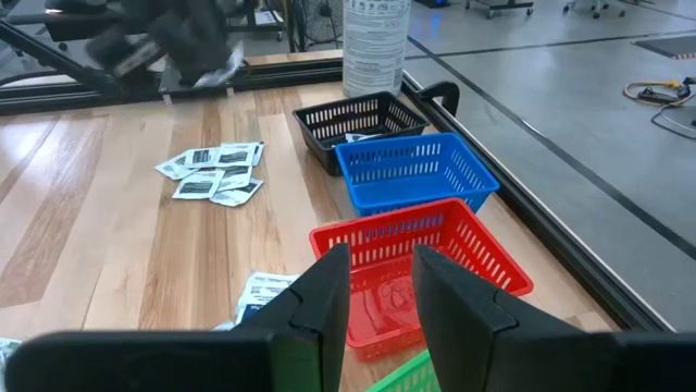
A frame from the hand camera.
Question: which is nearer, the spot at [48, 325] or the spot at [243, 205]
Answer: the spot at [48, 325]

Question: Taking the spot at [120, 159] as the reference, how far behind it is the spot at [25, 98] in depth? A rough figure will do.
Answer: around 0.09 meters

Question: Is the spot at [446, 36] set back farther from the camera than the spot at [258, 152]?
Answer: yep

